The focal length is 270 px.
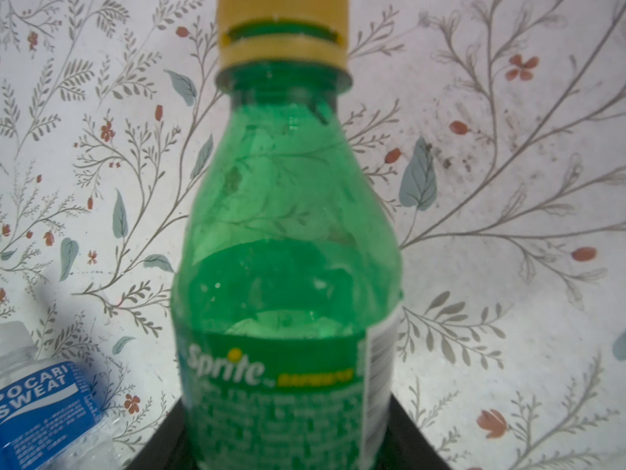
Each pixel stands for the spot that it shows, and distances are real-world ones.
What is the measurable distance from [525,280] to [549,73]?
87 mm

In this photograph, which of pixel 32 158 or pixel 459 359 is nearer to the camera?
pixel 459 359

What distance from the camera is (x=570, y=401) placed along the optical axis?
0.130 m

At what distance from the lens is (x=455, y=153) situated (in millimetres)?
136

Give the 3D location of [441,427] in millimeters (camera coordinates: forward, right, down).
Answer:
(141, 63, 89)

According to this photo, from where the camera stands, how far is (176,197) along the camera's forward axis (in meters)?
0.170

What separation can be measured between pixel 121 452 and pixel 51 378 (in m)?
0.073

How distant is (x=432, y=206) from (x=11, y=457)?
0.257 m

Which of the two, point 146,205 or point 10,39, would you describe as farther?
point 10,39

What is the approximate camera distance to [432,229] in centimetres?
13.9

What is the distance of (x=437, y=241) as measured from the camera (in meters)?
0.138

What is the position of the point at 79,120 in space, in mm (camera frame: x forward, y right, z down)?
(188, -181, -83)

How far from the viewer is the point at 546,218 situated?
0.425ft

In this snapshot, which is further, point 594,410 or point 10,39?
point 10,39

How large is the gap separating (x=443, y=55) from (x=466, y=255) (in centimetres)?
9.1

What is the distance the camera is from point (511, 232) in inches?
5.21

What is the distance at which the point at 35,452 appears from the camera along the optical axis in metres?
0.138

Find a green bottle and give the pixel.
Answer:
(289,245)
